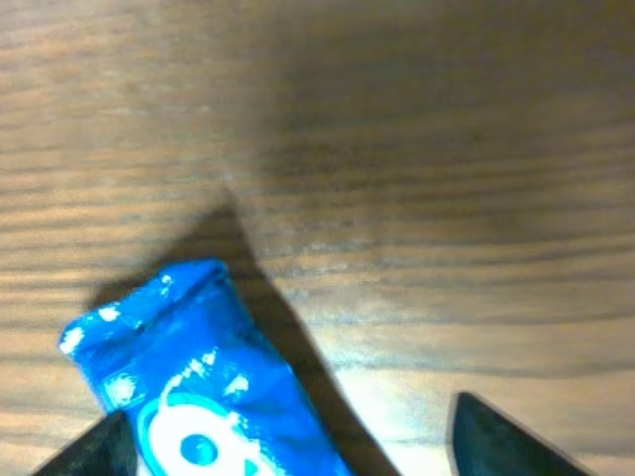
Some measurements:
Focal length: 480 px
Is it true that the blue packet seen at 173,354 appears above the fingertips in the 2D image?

Yes.

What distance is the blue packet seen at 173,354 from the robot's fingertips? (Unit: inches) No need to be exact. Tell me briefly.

Approximately 2 in.

